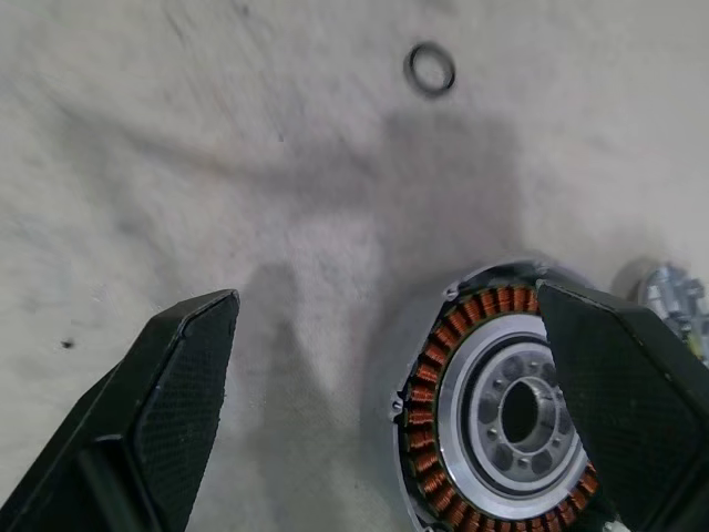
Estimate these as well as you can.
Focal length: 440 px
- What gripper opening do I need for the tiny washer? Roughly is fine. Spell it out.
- Two centimetres.
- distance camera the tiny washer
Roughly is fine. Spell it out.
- Seventeen centimetres.
